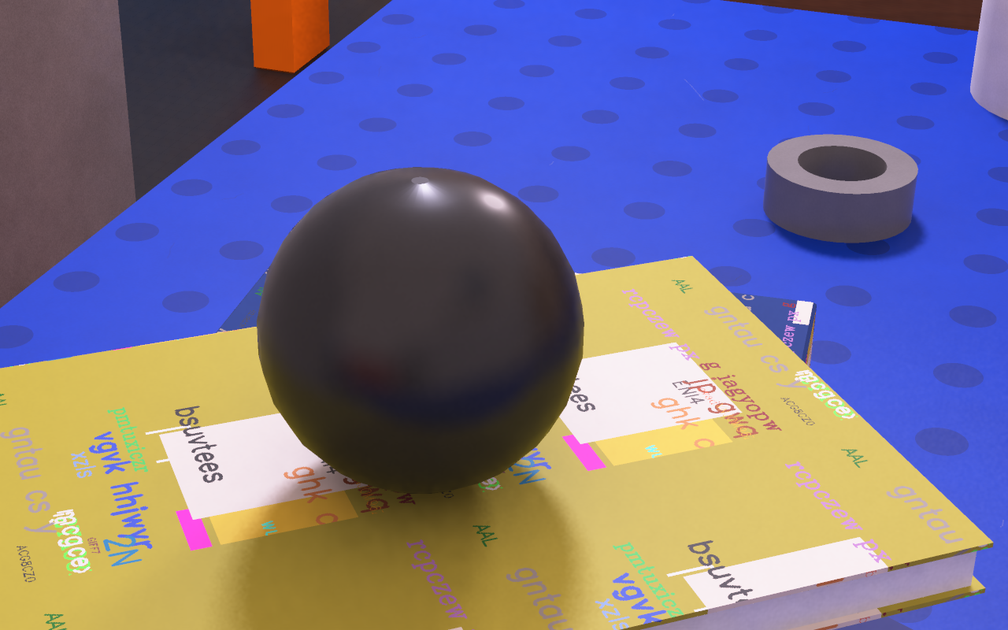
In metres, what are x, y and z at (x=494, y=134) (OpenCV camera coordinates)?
(-0.004, -0.072, 0.721)

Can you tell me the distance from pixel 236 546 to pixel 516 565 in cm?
4.8

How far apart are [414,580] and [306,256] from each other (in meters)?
0.056

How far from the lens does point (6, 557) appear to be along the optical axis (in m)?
0.301

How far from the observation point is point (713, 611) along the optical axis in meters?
0.293

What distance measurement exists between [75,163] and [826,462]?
0.728 m

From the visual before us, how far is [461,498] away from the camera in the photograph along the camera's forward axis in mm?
319

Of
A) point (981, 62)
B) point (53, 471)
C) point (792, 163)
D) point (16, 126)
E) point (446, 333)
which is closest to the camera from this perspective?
point (446, 333)

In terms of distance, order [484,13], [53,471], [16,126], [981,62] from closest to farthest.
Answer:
[53,471], [981,62], [484,13], [16,126]

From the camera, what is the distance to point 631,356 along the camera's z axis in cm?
36.5

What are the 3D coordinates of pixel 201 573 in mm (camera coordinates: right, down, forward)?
(-50, 43, 298)

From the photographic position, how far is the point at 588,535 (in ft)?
1.015

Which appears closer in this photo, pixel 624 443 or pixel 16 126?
pixel 624 443

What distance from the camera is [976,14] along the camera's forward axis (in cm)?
114.4

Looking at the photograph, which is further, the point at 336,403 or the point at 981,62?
the point at 981,62

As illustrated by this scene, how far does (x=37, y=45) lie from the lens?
3.058ft

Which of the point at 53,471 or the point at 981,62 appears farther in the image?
the point at 981,62

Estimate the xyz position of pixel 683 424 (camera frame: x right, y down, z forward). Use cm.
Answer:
(3.4, 2.1, 34.2)

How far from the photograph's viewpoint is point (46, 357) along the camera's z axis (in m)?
0.558

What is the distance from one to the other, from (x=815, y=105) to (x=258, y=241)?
256mm

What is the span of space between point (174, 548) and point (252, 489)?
0.069 feet

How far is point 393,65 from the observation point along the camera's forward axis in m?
0.787

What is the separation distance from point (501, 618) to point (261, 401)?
81 millimetres
